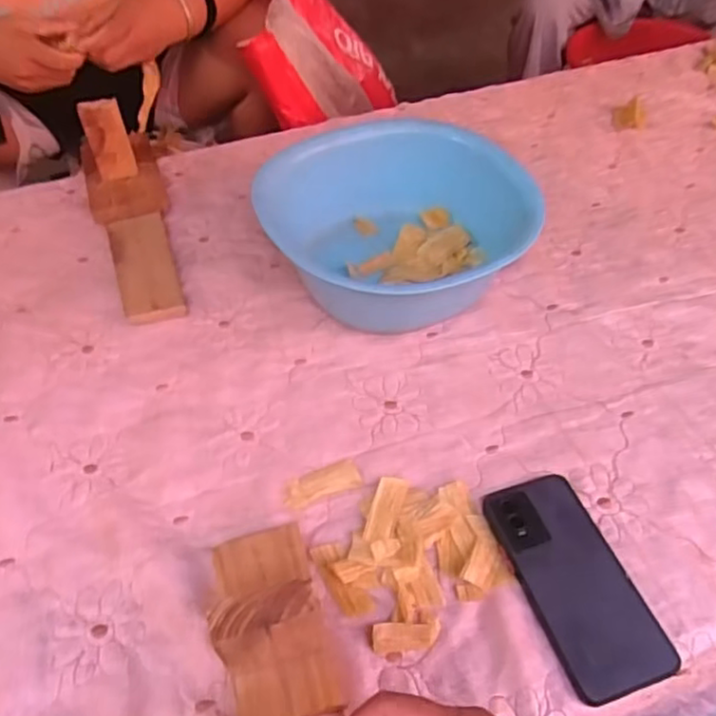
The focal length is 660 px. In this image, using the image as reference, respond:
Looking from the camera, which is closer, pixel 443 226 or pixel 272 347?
pixel 272 347

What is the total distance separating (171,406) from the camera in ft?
2.001

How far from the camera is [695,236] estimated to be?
2.517ft

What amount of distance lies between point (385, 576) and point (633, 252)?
1.554 ft

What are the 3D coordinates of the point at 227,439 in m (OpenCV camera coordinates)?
(-0.116, 0.072, 0.587)

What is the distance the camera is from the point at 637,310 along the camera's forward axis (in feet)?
2.260

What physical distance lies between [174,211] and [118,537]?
1.378 feet

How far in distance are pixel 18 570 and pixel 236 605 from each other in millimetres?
223

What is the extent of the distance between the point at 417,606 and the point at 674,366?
354 mm

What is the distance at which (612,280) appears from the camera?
2.340ft

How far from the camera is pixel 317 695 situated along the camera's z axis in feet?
1.402

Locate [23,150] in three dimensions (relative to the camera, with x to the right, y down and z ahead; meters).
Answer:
(-0.527, -0.327, 1.036)

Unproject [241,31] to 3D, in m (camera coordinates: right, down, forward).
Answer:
(-0.166, -0.466, 0.940)

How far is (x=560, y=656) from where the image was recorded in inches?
18.31

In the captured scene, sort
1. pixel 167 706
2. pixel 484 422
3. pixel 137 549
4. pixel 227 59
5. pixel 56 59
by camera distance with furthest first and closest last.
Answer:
pixel 227 59 > pixel 56 59 > pixel 484 422 > pixel 137 549 > pixel 167 706

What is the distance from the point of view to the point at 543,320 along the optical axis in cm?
67.7

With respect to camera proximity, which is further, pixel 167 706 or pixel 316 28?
pixel 316 28

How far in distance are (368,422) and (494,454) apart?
0.376 feet

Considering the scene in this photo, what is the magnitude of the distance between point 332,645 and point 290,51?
0.793m

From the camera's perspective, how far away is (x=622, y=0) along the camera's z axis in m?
1.313

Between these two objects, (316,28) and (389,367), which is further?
(316,28)

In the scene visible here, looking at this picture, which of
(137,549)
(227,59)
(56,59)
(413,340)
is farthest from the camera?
(227,59)

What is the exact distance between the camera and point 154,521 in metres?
0.533
